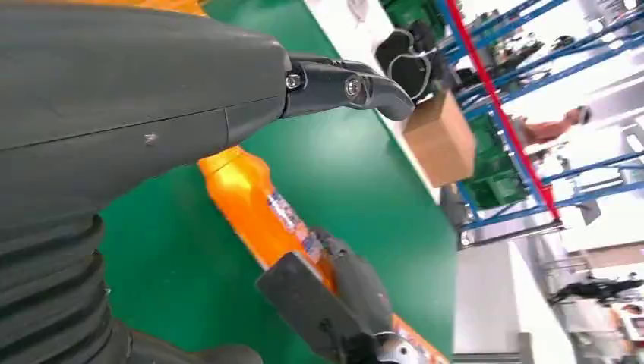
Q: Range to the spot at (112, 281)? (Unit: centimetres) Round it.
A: The camera is 30 centimetres from the spot at (112, 281).
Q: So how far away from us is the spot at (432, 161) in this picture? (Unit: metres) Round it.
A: Somewhere near 0.97 metres.
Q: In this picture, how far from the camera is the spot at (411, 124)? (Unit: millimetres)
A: Somewhere near 981 millimetres.
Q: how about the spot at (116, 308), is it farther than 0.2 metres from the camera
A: Yes.
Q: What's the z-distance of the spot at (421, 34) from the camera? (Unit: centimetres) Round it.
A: That's 97 centimetres.
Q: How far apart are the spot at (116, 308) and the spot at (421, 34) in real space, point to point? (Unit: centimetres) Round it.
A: About 100 centimetres, straight-line.
